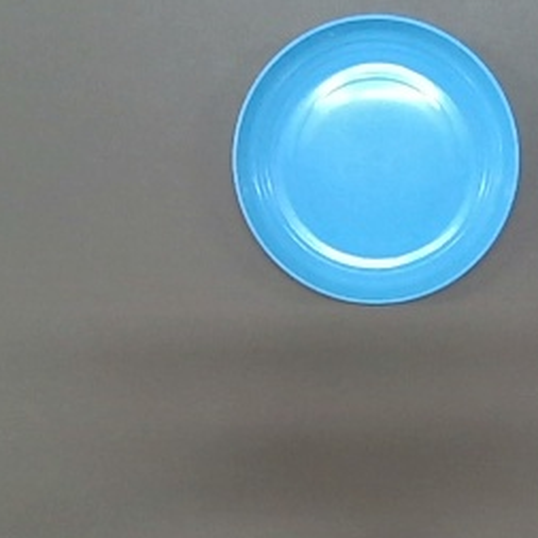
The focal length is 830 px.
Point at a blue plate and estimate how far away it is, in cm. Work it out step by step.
Position in the image: (377, 156)
Edge pixels: (232, 160), (522, 160)
Size in the image = 522 - 232 = 290 px
Actual size ≈ 20.0 cm
Depth = focal length · actual size / size in the image = 830 · 20.0 / 290 = 57.2 cm
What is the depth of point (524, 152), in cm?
59.2
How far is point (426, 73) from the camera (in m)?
0.57
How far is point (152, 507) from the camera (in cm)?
64.0
